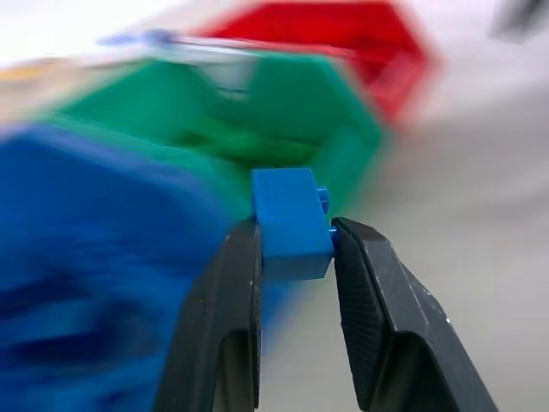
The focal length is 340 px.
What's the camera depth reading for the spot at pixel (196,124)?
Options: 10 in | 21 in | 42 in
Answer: 10 in
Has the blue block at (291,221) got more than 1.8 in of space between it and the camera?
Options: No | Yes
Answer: Yes
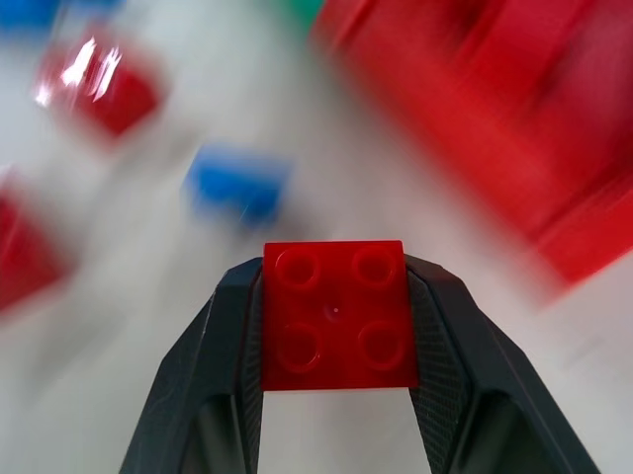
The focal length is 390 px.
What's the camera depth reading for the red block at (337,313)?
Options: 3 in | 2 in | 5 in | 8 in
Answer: 3 in
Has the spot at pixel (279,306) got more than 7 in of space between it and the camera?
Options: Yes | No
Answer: No
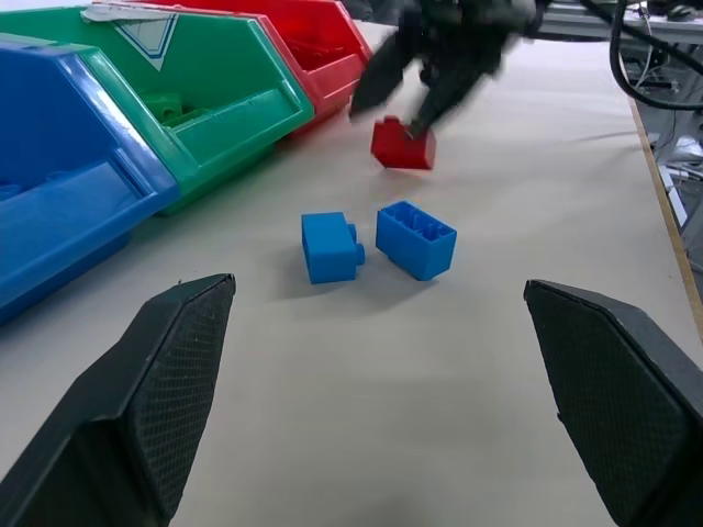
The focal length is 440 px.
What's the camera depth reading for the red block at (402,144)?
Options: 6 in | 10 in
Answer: 10 in
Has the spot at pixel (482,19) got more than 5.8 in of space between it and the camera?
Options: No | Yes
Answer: Yes
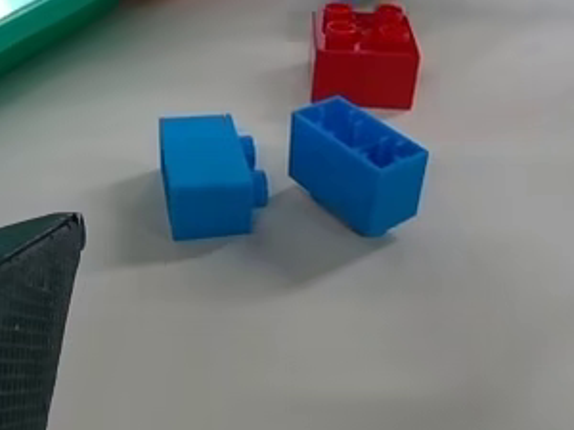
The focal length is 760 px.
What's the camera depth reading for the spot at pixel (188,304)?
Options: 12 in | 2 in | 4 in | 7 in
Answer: 7 in
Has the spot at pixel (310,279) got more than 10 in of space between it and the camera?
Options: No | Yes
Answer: No
